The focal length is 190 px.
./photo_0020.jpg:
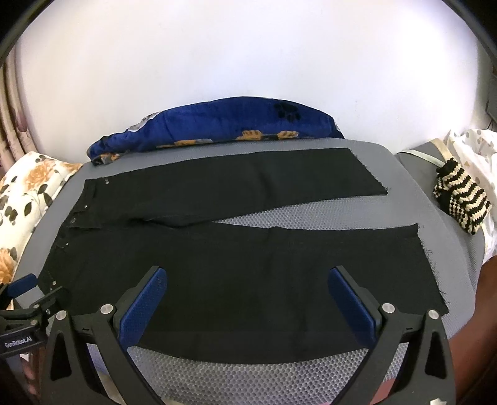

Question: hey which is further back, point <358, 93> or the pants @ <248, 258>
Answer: point <358, 93>

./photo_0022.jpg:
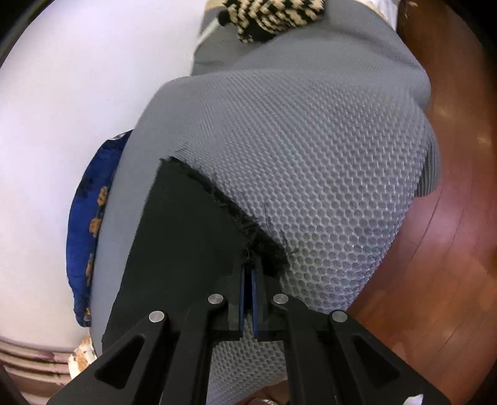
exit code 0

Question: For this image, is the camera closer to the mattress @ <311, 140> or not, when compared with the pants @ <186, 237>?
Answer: yes

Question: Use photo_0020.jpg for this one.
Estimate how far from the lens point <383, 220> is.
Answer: roughly 292 millimetres

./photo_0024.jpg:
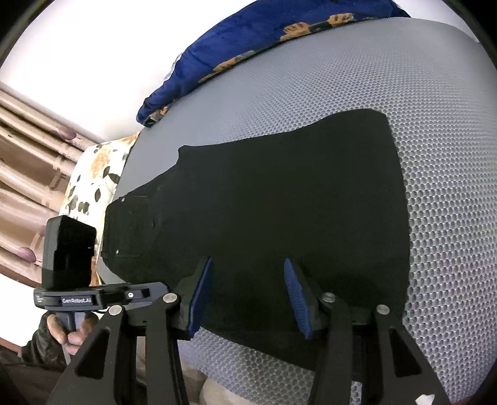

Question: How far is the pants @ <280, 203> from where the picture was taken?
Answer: roughly 165 millimetres

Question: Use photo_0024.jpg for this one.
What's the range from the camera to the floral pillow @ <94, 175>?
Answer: roughly 590 millimetres

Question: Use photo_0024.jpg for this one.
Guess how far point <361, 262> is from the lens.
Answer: roughly 110 millimetres

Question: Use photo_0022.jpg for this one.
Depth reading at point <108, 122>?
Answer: roughly 426 millimetres

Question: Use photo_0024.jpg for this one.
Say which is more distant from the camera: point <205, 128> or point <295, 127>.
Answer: point <205, 128>

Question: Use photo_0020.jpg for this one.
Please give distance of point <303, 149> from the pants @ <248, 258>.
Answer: roughly 337 millimetres

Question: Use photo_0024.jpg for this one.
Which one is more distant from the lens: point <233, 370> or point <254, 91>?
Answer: point <254, 91>

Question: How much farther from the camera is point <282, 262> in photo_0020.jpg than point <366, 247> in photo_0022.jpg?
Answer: 173 millimetres

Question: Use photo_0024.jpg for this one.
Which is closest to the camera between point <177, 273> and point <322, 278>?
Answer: point <322, 278>

